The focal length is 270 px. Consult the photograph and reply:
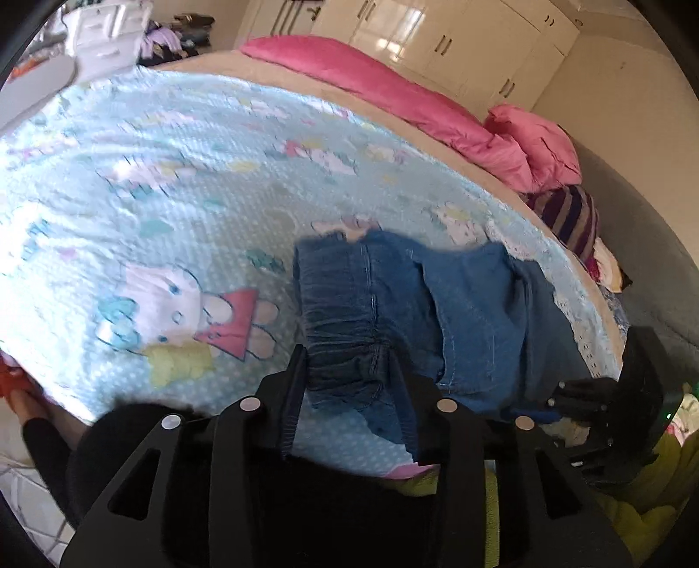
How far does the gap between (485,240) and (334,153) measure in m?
0.267

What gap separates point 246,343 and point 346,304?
0.061m

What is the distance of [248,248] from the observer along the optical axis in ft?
0.596

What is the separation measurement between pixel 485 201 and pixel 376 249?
0.504 m

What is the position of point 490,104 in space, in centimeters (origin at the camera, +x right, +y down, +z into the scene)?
(147.0, -188.0, 198.2)

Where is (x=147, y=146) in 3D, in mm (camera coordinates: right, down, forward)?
(-223, -158, 204)

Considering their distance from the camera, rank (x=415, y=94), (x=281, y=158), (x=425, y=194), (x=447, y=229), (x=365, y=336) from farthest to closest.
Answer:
(x=415, y=94) → (x=425, y=194) → (x=447, y=229) → (x=281, y=158) → (x=365, y=336)

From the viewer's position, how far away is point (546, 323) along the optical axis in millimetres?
275

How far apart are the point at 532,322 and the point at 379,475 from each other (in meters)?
0.239

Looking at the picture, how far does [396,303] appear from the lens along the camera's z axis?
148 mm

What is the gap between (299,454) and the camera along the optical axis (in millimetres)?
124

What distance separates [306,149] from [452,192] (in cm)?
28.4

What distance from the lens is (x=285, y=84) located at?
0.564 m

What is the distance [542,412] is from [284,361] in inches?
8.30

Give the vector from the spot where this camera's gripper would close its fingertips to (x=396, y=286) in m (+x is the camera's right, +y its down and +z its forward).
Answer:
(0.029, -0.036, 0.024)

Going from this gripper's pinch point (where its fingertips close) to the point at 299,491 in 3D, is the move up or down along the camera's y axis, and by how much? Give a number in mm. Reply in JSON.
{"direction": "down", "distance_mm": 69}

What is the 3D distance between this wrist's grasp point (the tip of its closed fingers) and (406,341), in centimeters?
3.3

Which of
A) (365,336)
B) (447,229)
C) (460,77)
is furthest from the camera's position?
(460,77)

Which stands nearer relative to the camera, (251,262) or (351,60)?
(251,262)

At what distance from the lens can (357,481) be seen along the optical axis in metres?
0.127

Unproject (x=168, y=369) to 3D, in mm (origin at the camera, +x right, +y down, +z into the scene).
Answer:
(-95, 44, 116)

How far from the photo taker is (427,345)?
148mm

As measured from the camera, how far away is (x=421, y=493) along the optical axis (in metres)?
0.138

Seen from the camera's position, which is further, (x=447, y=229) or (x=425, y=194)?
(x=425, y=194)

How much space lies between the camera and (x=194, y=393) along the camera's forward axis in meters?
0.116

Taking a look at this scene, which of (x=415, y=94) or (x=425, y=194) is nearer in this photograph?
(x=425, y=194)

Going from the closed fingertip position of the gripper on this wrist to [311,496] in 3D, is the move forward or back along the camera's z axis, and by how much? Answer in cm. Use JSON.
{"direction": "back", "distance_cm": 2.4}
